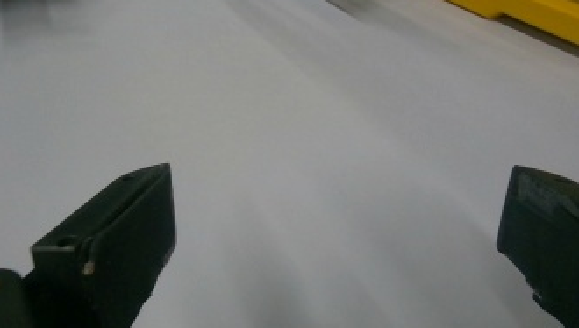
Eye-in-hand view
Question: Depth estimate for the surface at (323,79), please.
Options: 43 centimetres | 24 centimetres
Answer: 24 centimetres

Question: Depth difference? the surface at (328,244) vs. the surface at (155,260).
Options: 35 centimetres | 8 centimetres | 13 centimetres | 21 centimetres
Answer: 8 centimetres

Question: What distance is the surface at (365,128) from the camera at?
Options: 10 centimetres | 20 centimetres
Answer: 20 centimetres

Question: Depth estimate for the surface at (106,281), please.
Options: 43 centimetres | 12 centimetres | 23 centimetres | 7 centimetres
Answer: 7 centimetres

